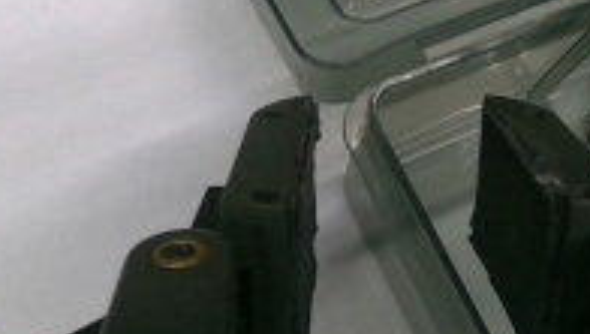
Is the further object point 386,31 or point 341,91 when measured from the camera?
point 386,31

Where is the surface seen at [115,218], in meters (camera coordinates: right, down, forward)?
(-0.034, 0.010, 0.128)

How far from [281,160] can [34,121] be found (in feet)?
0.230

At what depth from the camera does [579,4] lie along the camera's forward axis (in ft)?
0.341

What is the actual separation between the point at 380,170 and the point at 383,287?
4.1cm

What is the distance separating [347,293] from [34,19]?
0.280ft

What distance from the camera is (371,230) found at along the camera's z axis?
5.06 inches

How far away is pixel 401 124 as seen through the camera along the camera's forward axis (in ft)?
0.443

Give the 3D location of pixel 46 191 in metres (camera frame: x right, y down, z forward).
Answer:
(-0.047, 0.005, 0.129)

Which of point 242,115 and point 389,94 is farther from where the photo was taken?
point 242,115

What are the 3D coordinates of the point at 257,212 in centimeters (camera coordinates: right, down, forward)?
(-0.4, 0.5, 7.5)

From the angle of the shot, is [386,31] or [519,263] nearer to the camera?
[519,263]

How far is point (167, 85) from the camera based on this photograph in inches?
5.39

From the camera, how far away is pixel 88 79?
136 mm

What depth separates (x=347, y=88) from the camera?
10.2cm

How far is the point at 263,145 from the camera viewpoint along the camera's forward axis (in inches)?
3.48

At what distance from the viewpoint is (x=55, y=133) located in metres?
0.132

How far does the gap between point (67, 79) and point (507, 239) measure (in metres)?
0.093

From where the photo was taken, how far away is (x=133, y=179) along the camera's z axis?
0.131m

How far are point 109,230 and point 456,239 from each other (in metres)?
0.067
